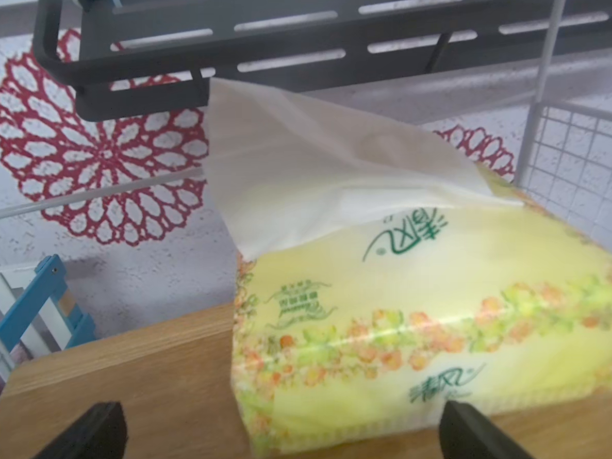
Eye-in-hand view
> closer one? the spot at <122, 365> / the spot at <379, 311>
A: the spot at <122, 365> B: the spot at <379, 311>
B
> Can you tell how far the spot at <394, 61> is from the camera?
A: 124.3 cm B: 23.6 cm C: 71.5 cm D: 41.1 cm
B
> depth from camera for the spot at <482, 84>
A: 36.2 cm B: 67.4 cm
A
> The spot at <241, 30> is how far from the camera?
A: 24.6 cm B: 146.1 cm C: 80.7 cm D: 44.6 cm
A
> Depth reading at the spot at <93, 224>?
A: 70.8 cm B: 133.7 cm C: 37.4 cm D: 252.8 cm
C
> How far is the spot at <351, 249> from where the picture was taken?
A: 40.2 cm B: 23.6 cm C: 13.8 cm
C
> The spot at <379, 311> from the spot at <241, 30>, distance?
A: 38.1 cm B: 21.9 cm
B
